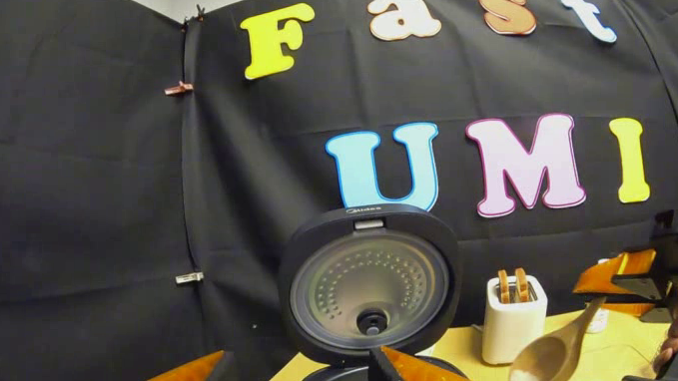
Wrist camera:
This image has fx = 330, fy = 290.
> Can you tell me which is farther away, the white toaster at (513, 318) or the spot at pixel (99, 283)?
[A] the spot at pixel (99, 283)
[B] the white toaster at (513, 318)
A
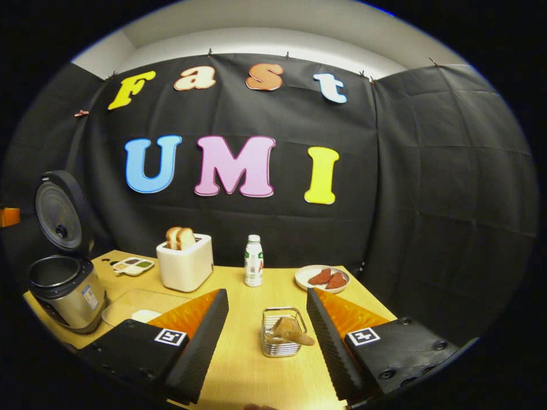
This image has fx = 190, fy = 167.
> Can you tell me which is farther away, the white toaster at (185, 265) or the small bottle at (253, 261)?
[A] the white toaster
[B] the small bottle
B
